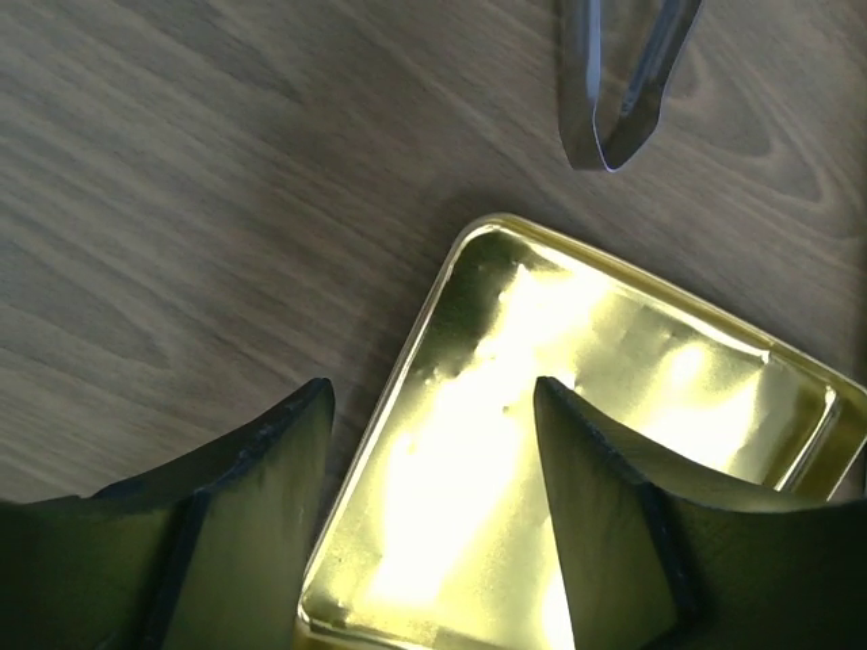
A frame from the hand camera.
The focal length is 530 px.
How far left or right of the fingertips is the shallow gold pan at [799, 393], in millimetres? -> 141 right
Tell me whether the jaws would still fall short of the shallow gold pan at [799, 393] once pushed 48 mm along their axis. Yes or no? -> No.
